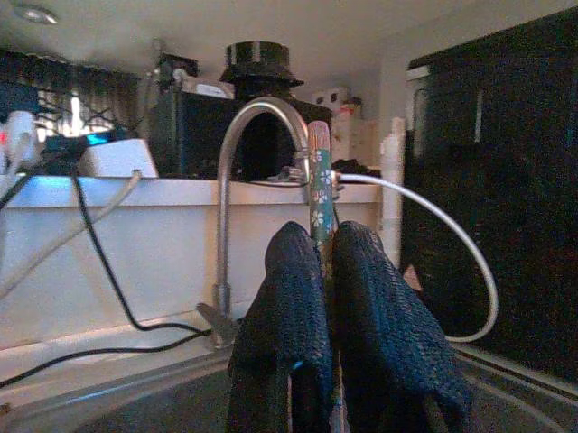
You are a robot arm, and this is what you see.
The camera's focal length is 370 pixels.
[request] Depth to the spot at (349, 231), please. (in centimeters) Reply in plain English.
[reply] In this image, the depth of the spot at (349, 231) is roughly 9.2 centimeters.
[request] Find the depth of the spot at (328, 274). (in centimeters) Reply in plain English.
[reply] The z-distance from the camera to the spot at (328, 274) is 8.7 centimeters.
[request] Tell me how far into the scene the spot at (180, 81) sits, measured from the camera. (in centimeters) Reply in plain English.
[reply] The spot at (180, 81) has a depth from the camera of 61.8 centimeters.
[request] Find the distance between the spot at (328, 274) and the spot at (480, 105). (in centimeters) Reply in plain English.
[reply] The distance from the spot at (328, 274) to the spot at (480, 105) is 51.0 centimeters.
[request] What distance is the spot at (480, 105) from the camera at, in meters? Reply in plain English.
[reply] The camera sees the spot at (480, 105) at a depth of 0.497 meters.
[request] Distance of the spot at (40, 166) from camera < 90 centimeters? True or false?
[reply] True
